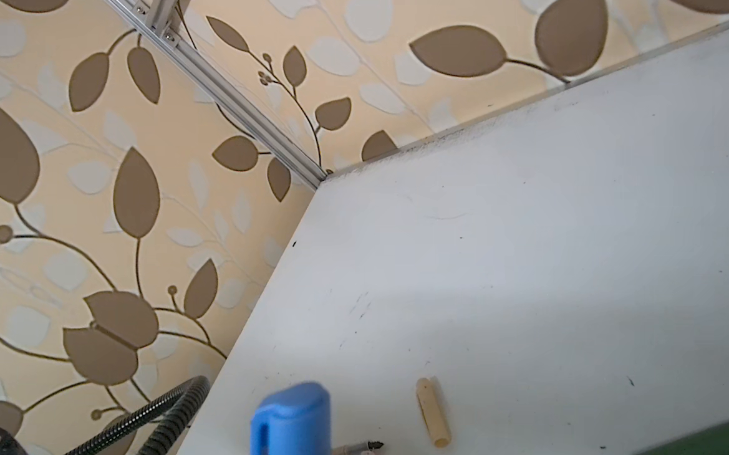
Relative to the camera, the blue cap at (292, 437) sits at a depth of 8 centimetres.
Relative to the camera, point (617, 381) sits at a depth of 29 centimetres.
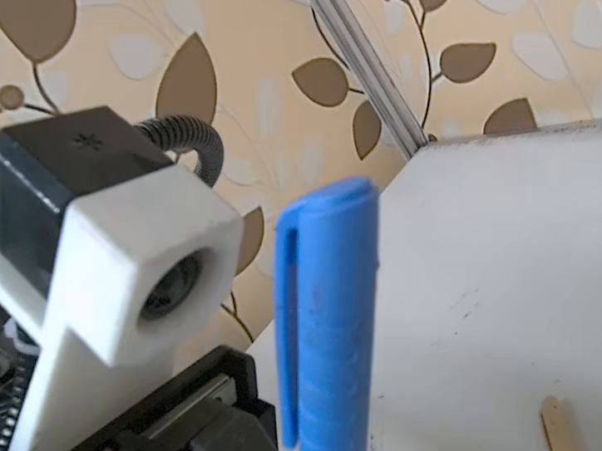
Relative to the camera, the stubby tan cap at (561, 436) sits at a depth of 36 centimetres.
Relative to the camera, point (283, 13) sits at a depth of 86 centimetres.
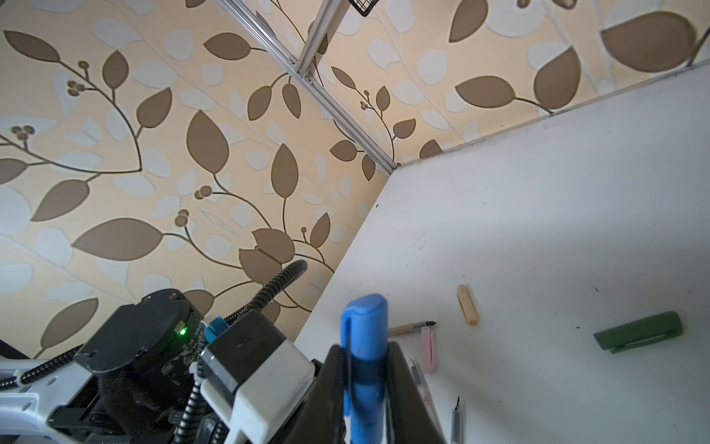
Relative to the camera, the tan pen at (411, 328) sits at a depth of 40 centimetres.
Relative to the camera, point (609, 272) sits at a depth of 25 centimetres.
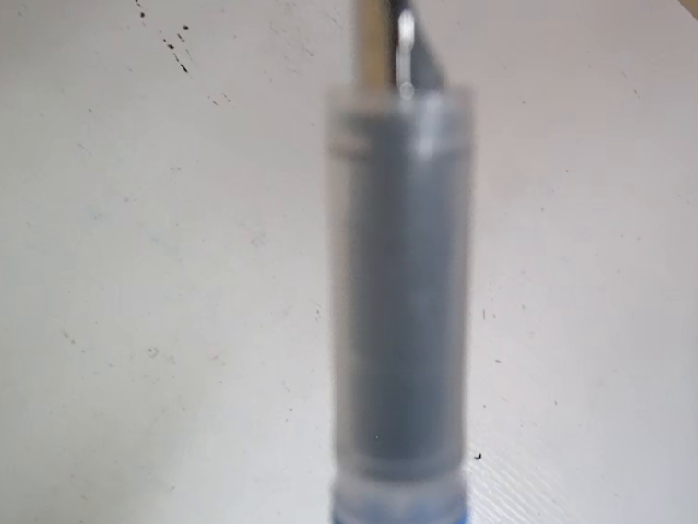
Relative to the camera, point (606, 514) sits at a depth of 25 centimetres.
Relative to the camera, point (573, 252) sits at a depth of 31 centimetres.
